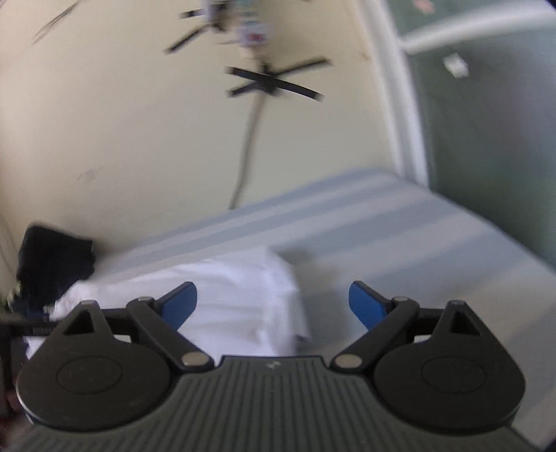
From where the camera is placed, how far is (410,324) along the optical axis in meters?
0.079

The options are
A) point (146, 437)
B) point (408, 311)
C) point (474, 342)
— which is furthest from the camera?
point (408, 311)

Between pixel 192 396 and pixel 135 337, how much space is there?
4.9 centimetres

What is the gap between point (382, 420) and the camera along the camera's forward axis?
37 millimetres

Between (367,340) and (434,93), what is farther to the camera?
(434,93)

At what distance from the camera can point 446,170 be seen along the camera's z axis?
1.444 ft

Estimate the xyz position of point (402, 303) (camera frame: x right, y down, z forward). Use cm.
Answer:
(4.7, 2.8, 9.3)

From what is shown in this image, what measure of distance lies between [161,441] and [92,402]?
18 millimetres

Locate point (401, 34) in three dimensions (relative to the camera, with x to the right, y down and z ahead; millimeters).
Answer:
(227, -381, 351)

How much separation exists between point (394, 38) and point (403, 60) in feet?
0.159

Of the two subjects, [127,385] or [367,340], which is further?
[367,340]

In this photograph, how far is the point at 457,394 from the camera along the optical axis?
3.9 cm

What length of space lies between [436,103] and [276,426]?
1.807ft

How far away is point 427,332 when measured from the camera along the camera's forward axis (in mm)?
83

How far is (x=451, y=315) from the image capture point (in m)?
0.074

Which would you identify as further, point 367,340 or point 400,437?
point 367,340

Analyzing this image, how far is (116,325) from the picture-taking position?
0.075 meters

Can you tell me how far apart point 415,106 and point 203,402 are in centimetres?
53.0

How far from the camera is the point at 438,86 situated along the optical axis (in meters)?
0.385

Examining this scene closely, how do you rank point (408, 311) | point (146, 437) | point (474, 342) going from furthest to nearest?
point (408, 311)
point (474, 342)
point (146, 437)

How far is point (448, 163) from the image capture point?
43.4 cm

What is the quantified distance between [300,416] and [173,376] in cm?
3.2

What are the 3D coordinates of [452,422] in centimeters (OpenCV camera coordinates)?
(3.4, 3.8, 3.3)
